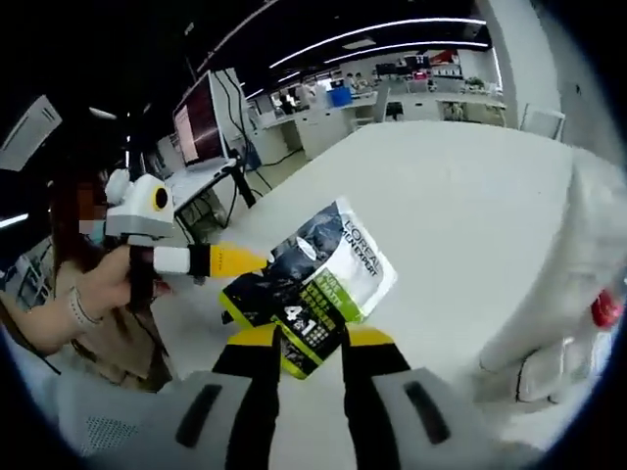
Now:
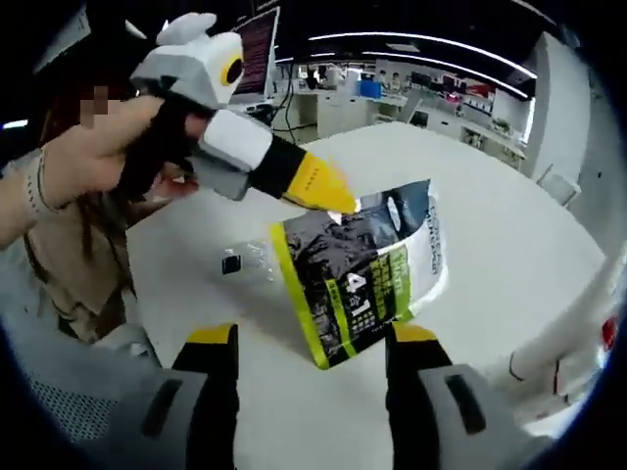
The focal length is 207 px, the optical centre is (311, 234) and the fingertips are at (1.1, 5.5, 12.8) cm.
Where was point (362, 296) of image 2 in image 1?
[304, 319]
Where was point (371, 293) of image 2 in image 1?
[312, 314]
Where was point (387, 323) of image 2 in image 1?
[341, 330]
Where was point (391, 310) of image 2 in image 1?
[339, 320]
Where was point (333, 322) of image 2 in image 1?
[290, 344]
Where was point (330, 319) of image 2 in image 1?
[286, 343]
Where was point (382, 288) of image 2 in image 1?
[320, 307]
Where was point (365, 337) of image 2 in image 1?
[326, 345]
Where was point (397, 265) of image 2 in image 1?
[326, 286]
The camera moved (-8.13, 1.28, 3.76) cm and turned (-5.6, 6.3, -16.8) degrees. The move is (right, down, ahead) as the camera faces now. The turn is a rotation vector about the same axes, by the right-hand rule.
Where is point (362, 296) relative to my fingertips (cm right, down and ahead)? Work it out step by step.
In image 1: (304, 319)
Lens distortion: small
Without the rotation = (304, 319) rotated by (5.6, -6.3, 16.8) degrees = (261, 289)
Shift in x = 261 - 362 = -101 px
Pixels from centre = 261 - 311 = -50 px
Depth = (focal length × move right - pixels from centre × move ahead) / shift = (207 × (-8.13) - (-50) × 3.76) / (-101) = (-1682.91 - (-188)) / (-101) = -1494.91 / (-101) = 14.8 cm
Right of the camera ≈ 3.9 cm
Down from the camera ≈ 4.7 cm
From the fingertips = (right, down, depth) - fingertips = (3.9, 4.7, 14.8) - (1.1, 5.5, 12.8) = (2.8, -0.8, 2.0) cm
Between the fingers? no
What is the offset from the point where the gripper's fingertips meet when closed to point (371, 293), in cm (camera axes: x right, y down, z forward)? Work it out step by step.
In image 1: (312, 314)
Lens distortion: small
Without the rotation = (312, 314) rotated by (5.6, -6.3, 16.8) degrees = (270, 286)
Shift in x = 270 - 371 = -101 px
Pixels from centre = 270 - 311 = -41 px
Depth = (focal length × move right - pixels from centre × move ahead) / shift = (207 × (-8.13) - (-41) × 3.76) / (-101) = (-1682.91 - (-154.16)) / (-101) = -1528.75 / (-101) = 15.1 cm
Right of the camera ≈ 4.7 cm
Down from the camera ≈ 4.6 cm
From the fingertips = (right, down, depth) - fingertips = (4.7, 4.6, 15.1) - (1.1, 5.5, 12.8) = (3.6, -0.9, 2.3) cm
Between the fingers? no
